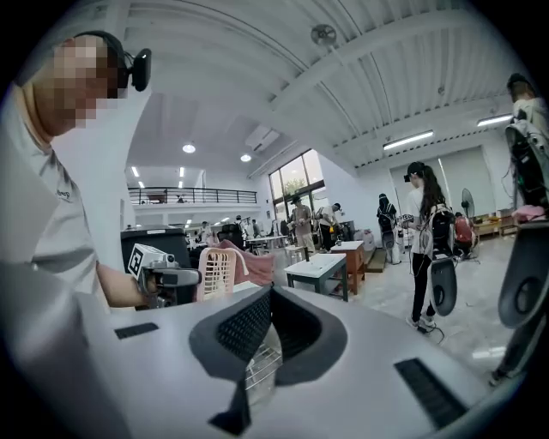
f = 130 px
What's the camera depth reading for the surface at (262,165)?
=> approximately 6.72 meters
I need to know which is nearer the camera, the surface at (355,176) or the surface at (270,147).
=> the surface at (355,176)
Please report the distance between the lens and the pink basket.
=> approximately 0.24 meters
